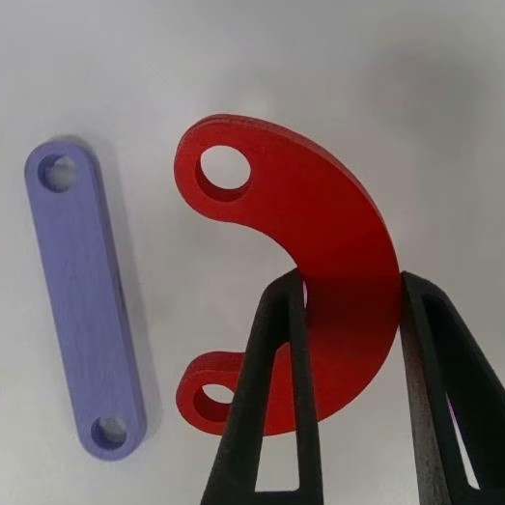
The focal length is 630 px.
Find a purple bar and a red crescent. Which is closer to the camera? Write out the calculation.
Purple bar: pixel (83, 301), depth ~ 16.8 cm
Red crescent: pixel (317, 257), depth ~ 12.1 cm
Compare the depths: 12.1 < 16.8
Closer to the camera: red crescent
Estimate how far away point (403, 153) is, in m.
0.17
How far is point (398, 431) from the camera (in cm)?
17.7
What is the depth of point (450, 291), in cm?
17.3
